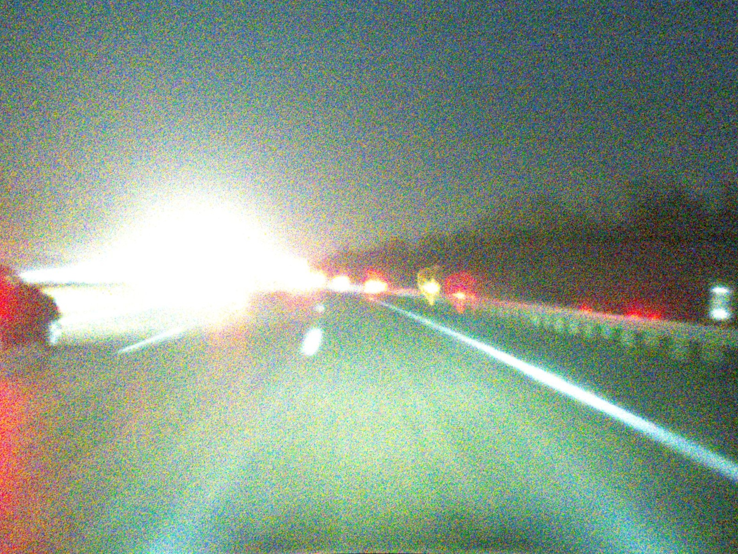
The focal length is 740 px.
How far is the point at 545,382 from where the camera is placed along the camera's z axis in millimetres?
10597

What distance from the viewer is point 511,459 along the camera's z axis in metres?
6.31

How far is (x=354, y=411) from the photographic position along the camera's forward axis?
28.1 ft

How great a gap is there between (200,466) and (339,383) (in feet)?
14.4

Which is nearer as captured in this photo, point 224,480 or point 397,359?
point 224,480

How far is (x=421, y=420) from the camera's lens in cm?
798

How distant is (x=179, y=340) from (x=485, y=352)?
696 cm

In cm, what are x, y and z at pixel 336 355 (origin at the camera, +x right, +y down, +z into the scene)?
(-63, 144, 1438)

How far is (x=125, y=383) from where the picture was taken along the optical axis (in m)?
10.4

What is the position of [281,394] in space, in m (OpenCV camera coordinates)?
(-1.12, 1.44, 9.57)

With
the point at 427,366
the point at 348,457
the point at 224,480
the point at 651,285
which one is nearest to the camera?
the point at 224,480

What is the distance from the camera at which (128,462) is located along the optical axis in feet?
20.2

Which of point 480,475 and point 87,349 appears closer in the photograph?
point 480,475

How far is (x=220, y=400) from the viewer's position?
29.9 feet

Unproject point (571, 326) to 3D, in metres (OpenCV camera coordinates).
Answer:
(6.05, 1.40, 22.21)

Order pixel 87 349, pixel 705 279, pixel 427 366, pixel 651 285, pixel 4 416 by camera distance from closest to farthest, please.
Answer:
pixel 4 416 → pixel 427 366 → pixel 87 349 → pixel 705 279 → pixel 651 285

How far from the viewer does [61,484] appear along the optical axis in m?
5.57

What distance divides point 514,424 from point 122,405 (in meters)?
4.48

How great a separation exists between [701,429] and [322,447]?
3.83 metres

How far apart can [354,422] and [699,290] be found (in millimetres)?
49664

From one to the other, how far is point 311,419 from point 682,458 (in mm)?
3647

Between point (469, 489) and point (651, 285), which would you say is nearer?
point (469, 489)

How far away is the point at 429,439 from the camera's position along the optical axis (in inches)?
279
